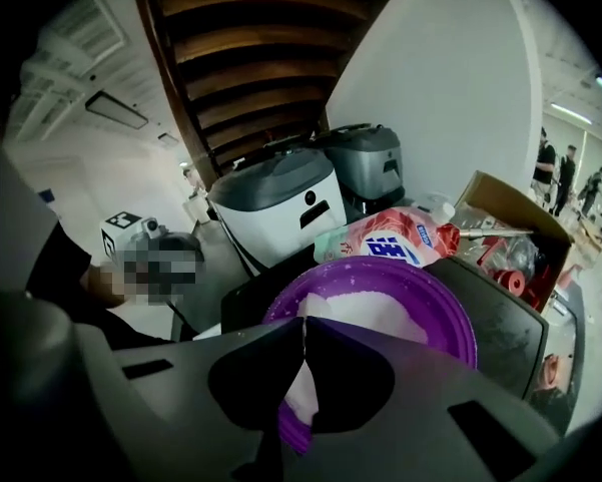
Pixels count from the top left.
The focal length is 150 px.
Nearer to camera: point (x=232, y=148), or point (x=304, y=246)? Use a full sentence.
=> For point (x=232, y=148) versus point (x=304, y=246), closer to the camera is point (x=304, y=246).
Nearer to camera: point (x=167, y=265), or point (x=217, y=182)? Use a full sentence.
=> For point (x=167, y=265) versus point (x=217, y=182), closer to the camera is point (x=167, y=265).
Nearer to camera: point (x=174, y=194), or point (x=173, y=321)? Use a full sentence.
=> For point (x=174, y=194) versus point (x=173, y=321), closer to the camera is point (x=173, y=321).
Point (x=423, y=300) — depth? Use a full sentence.
=> From the viewpoint of this photo, point (x=423, y=300) is 0.116 m away.
how far point (x=232, y=148) from point (x=304, y=246)
Tell me briefly.
=> Straight-line distance, point (x=232, y=148) to point (x=304, y=246): 1.454 m.
